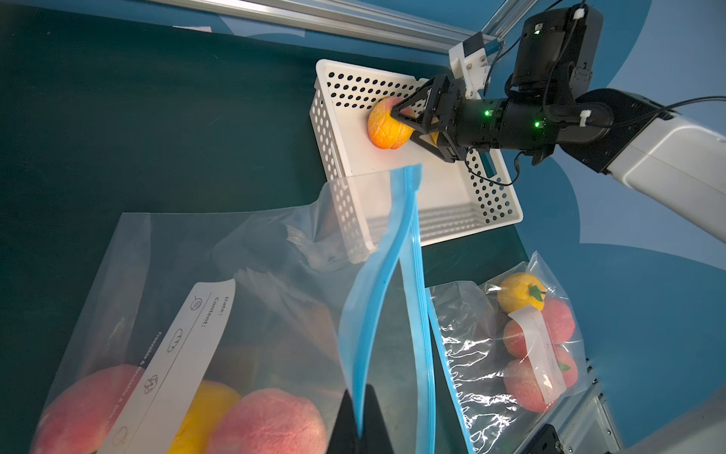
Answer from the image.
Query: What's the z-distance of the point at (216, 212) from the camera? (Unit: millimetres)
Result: 300
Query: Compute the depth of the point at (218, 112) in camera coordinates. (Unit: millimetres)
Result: 328
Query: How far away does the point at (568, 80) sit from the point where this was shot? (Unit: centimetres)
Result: 25.4
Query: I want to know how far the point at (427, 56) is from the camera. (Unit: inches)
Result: 21.2
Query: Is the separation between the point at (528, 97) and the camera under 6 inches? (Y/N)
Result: N
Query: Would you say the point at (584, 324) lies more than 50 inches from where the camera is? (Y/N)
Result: N
